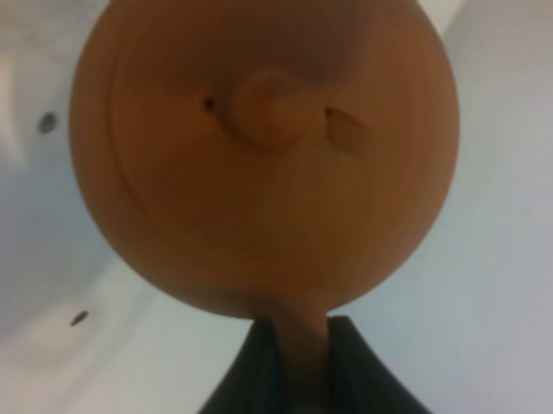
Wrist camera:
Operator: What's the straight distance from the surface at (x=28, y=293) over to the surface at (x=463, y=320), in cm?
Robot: About 35.4 cm, straight-line.
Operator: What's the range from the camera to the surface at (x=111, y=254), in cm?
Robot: Depth: 24.9 cm.
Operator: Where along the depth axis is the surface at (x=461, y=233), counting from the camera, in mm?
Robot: Roughly 452 mm from the viewpoint.
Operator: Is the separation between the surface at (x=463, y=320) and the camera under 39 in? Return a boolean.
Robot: True
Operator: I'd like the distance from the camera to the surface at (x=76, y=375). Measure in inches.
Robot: That's 10.6 in.
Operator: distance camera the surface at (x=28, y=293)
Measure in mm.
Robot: Looks like 220 mm.
